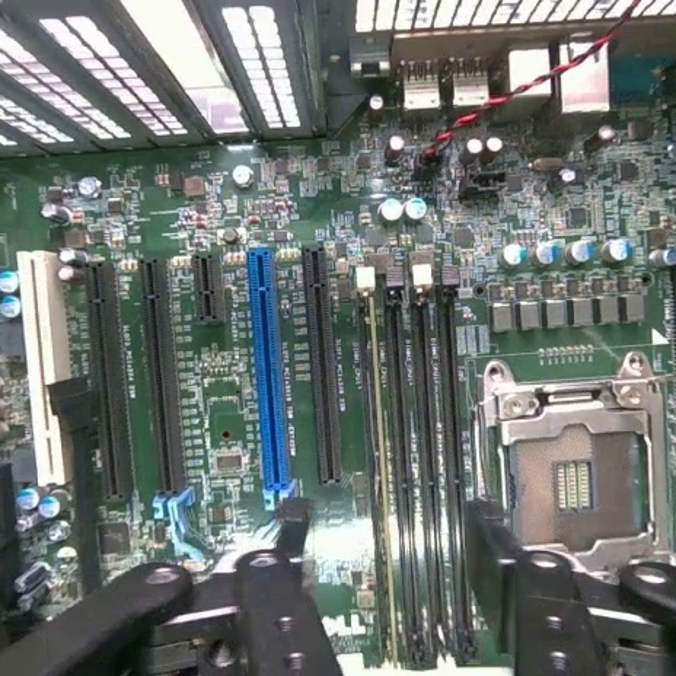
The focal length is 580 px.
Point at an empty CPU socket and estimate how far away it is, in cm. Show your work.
Pixel: (576, 480)
Edges: (506, 467), (664, 459)
Span in the image = sqrt((664 - 506)^2 + (467 - 459)^2) = 158 px
Actual span ≈ 6.4 cm
Depth = focal length * actual span / span in the image = 580 * 6.4 / 158 = 23.5 cm
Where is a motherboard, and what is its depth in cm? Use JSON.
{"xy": [190, 268], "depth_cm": 22.1}
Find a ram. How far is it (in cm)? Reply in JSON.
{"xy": [378, 458], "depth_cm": 22.4}
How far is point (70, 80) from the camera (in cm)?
15.5
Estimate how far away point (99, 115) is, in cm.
18.3
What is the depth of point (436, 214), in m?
0.223
